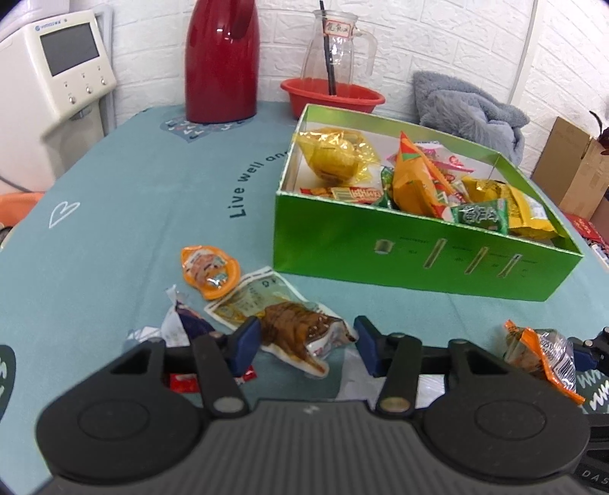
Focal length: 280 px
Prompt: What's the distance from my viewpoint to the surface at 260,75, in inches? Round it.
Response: Maybe 20 inches.

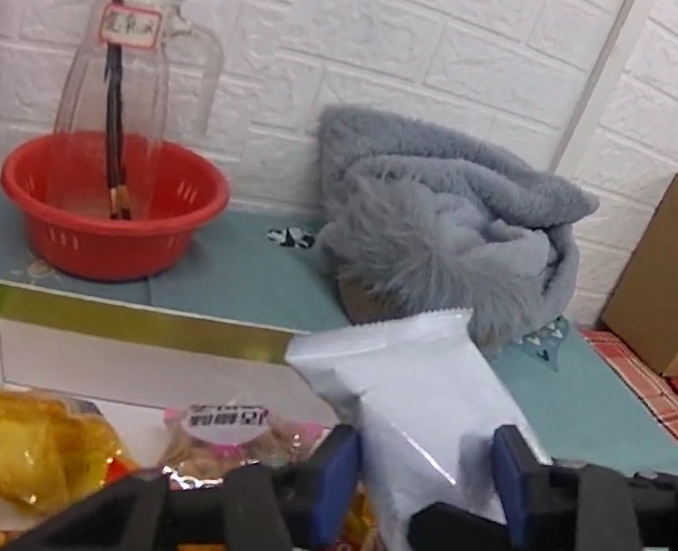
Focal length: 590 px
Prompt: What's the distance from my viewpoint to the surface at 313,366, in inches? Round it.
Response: Maybe 6 inches.

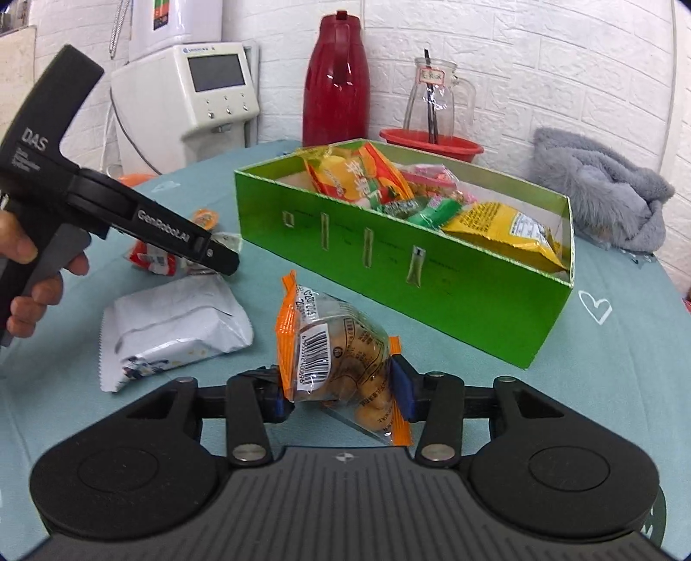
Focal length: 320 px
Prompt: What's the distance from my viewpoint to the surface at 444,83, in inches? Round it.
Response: Maybe 18 inches.

